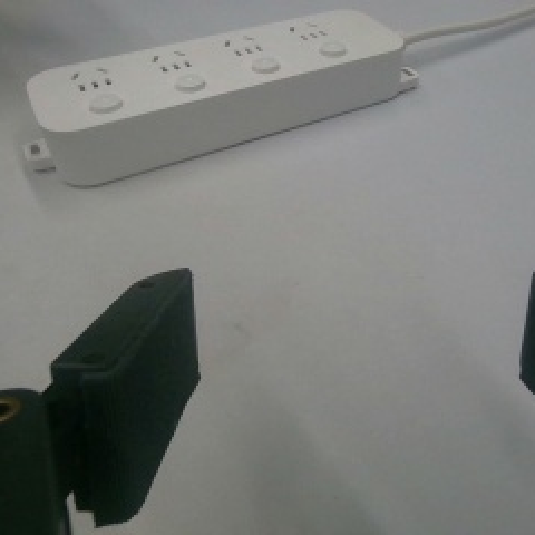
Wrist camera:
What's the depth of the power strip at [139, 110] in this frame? 8.9 inches, roughly.
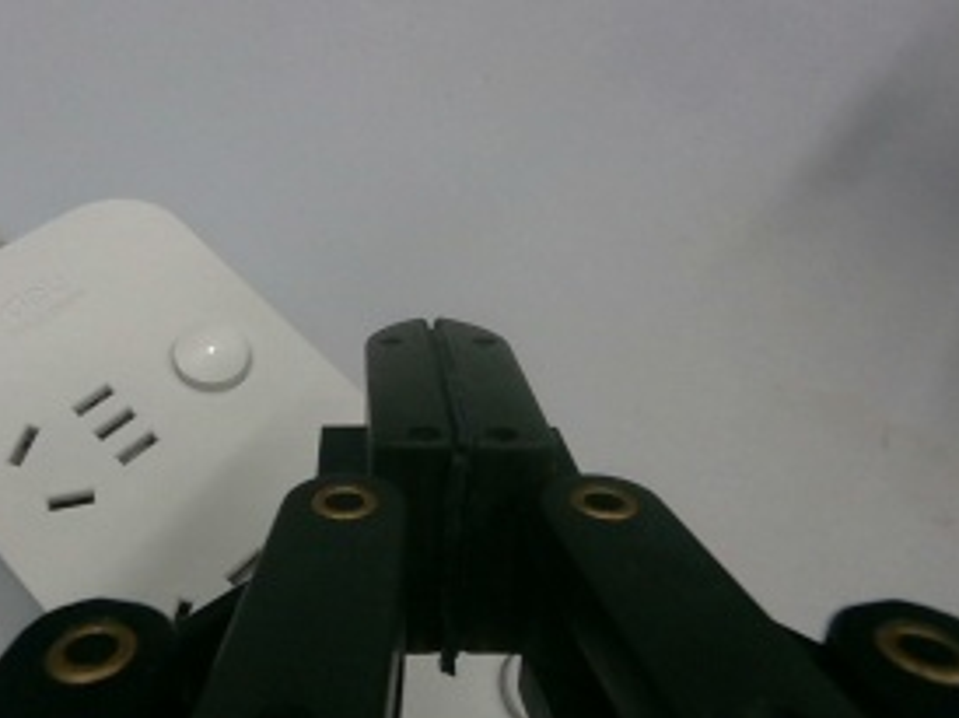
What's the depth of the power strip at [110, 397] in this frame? 5.6 inches, roughly.
